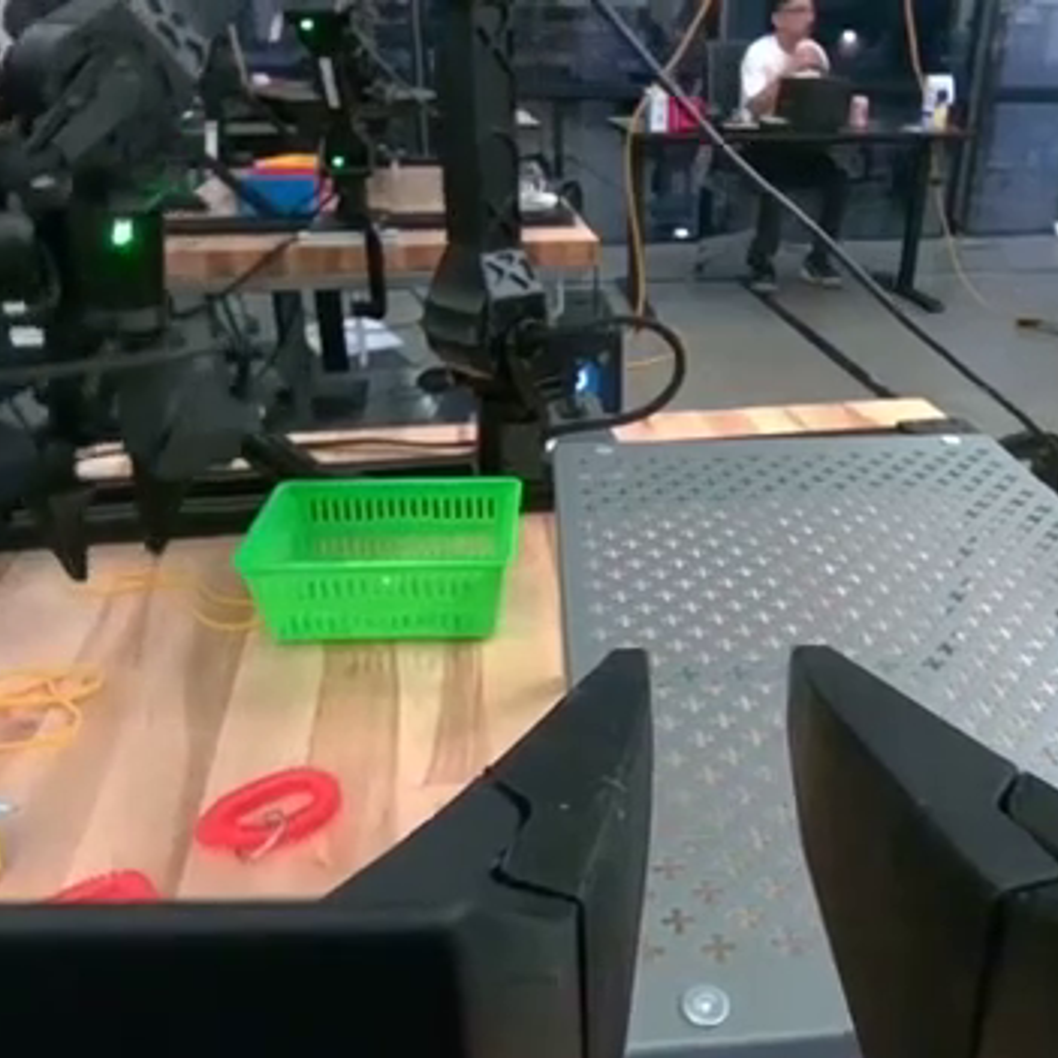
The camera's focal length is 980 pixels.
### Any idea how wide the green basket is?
15 centimeters.

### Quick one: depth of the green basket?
64 centimeters.

